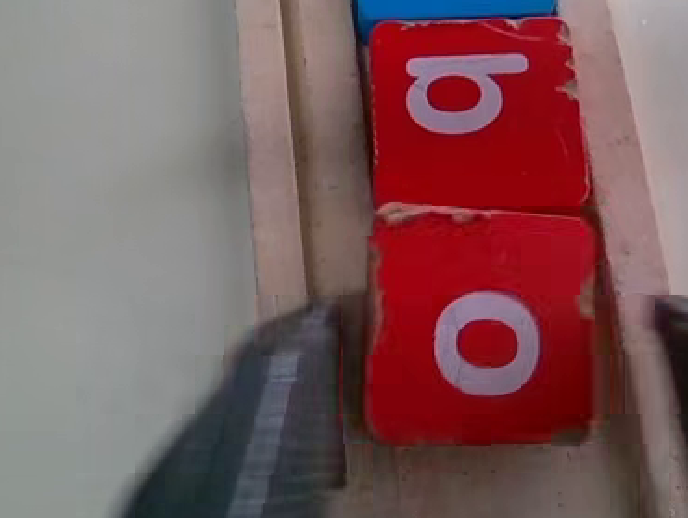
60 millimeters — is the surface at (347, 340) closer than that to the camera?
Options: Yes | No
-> No
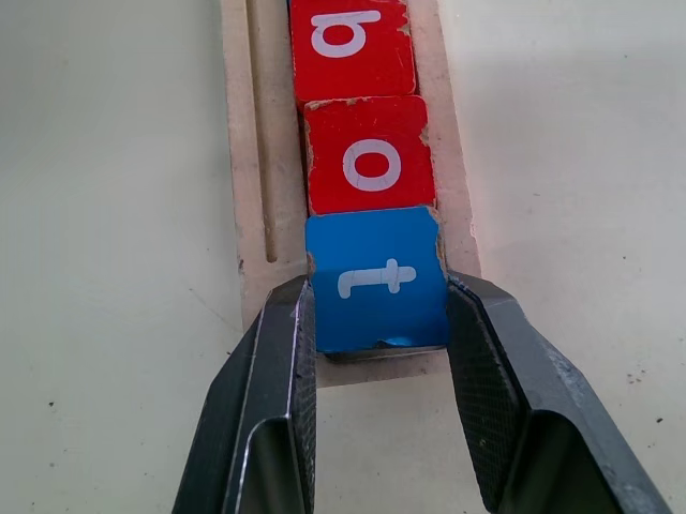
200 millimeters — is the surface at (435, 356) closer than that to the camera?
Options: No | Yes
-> Yes
